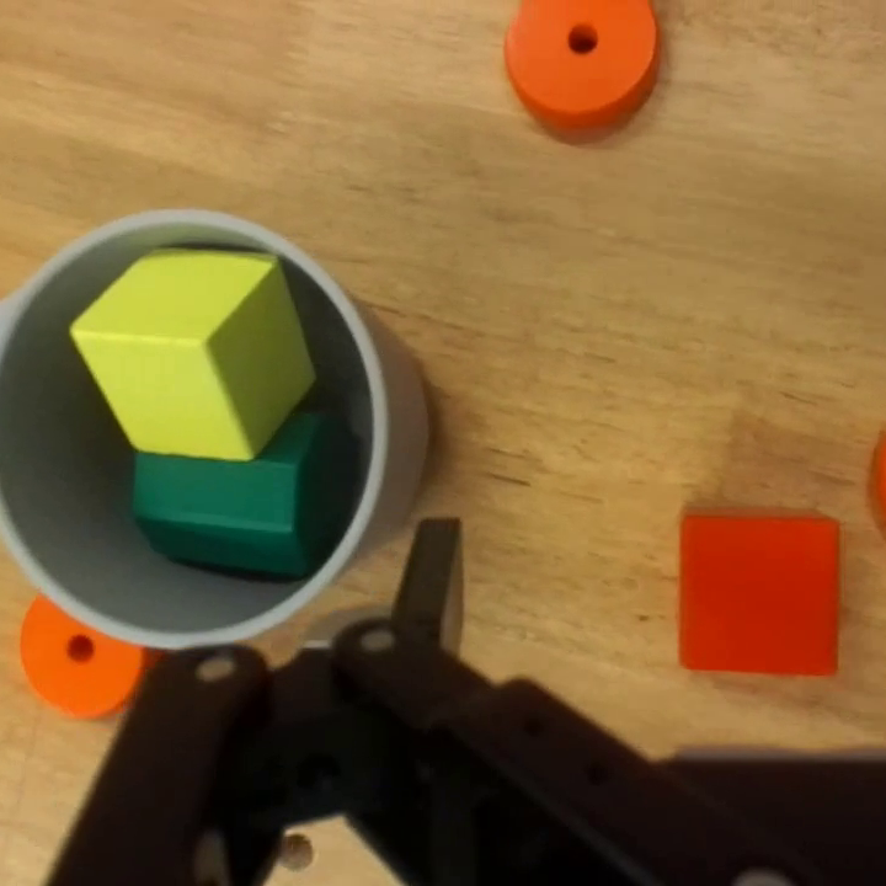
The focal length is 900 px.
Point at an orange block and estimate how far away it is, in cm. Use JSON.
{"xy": [761, 558], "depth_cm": 18.9}
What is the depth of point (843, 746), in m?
0.213
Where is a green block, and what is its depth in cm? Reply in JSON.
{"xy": [230, 514], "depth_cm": 19.6}
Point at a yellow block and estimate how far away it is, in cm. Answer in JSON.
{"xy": [187, 336], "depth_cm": 17.0}
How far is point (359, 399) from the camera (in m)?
0.225
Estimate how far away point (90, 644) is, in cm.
23.7
